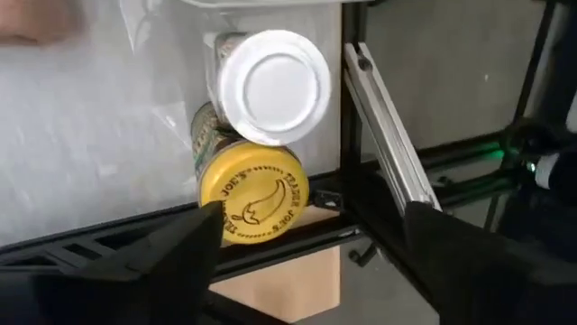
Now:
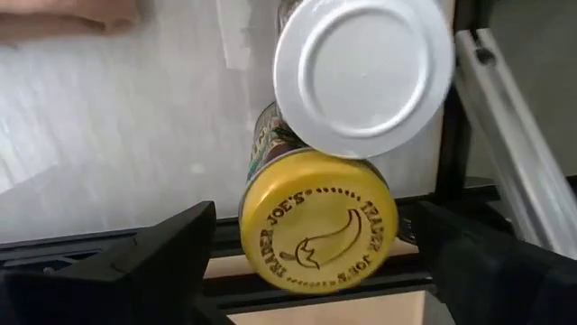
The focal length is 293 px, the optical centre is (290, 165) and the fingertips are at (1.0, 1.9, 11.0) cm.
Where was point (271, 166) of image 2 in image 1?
[220, 155]
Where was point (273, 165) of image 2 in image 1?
[222, 155]
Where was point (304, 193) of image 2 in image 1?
[246, 171]
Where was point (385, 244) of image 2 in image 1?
[302, 201]
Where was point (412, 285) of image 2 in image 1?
[332, 241]
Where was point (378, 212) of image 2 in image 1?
[295, 180]
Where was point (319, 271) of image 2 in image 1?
[259, 225]
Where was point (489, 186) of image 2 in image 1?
[375, 159]
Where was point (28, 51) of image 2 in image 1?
out of view
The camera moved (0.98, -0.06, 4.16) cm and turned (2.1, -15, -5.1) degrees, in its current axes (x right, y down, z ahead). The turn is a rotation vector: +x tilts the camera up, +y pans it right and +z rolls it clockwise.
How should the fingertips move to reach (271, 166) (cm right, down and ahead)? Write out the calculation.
Match in image 1: (220, 155)
Lens distortion: small
Corrected for the turn = (220, 155) rotated by (-2.1, 15, 5.1) degrees = (299, 163)
Shift in x = 299 − 271 = 28 px
Pixels from centre = 299 − 290 = 9 px
Depth = (focal length × move right − pixels from centre × move ahead) / shift = (293 × 0.98 − 9 × 4.16) / 28 = (287.14 − 37.44) / 28 = 249.7 / 28 = 8.9 cm
Right of the camera = (x − centre x) × depth / focal length = (271 − 290) × 8.9 / 293 = -0.6 cm
Down from the camera = (y − centre y) × depth / focal length = (166 − 165) × 8.9 / 293 = 0.0 cm
From the fingertips = (right, down, depth) − fingertips = (-0.6, 0.0, 8.9) − (1.0, 1.9, 11.0) = (-1.6, -1.9, -2.1) cm
Between the fingers? no
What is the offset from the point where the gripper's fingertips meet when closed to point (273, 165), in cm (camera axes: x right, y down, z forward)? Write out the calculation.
Match in image 1: (222, 155)
Lens distortion: small
Corrected for the turn = (222, 155) rotated by (-2.1, 15, 5.1) degrees = (300, 163)
Shift in x = 300 − 273 = 27 px
Pixels from centre = 300 − 290 = 10 px
Depth = (focal length × move right − pixels from centre × move ahead) / shift = (293 × 0.98 − 10 × 4.16) / 27 = (287.14 − 41.6) / 27 = 245.54 / 27 = 9.1 cm
Right of the camera = (x − centre x) × depth / focal length = (273 − 290) × 9.1 / 293 = -0.5 cm
Down from the camera = (y − centre y) × depth / focal length = (165 − 165) × 9.1 / 293 = 0.0 cm
From the fingertips = (right, down, depth) − fingertips = (-0.5, 0.0, 9.1) − (1.0, 1.9, 11.0) = (-1.5, -1.9, -1.9) cm
Between the fingers? no
